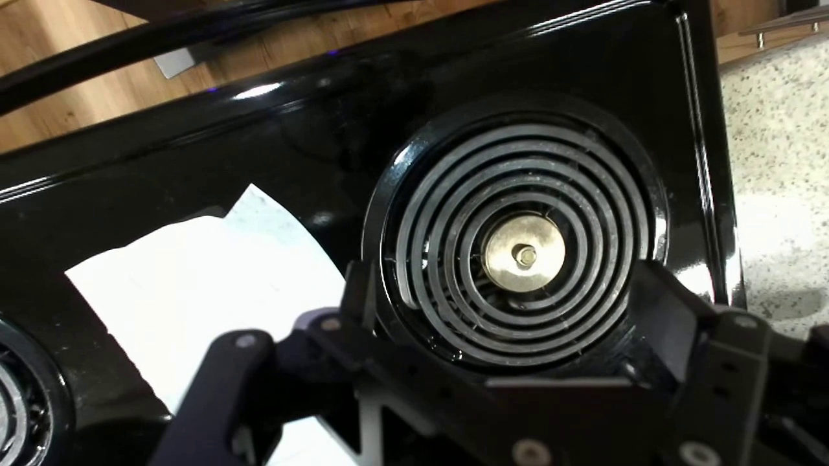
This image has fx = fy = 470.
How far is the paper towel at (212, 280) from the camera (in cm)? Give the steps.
Physical size: about 16.1 cm
Edge pixels: (118, 342), (300, 223)
Apparent size = sqrt((300 - 118)^2 + (342 - 223)^2) = 217 px
Depth = focal length * physical size / apparent size = 470 * 16.1 / 217 = 34.9 cm
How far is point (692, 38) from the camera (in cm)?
32.7
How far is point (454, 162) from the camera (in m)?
0.33
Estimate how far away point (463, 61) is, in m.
0.32
